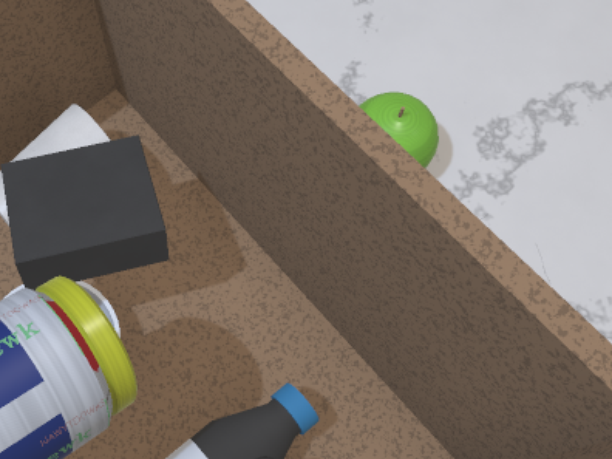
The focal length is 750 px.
- camera-to-box at x=84, y=212 distance: 0.42 m
- camera range gap pixel x=334, y=302 over the jar at x=13, y=390: 0.18 m
- which nearer pixel x=164, y=8 vs pixel x=107, y=309: pixel x=164, y=8
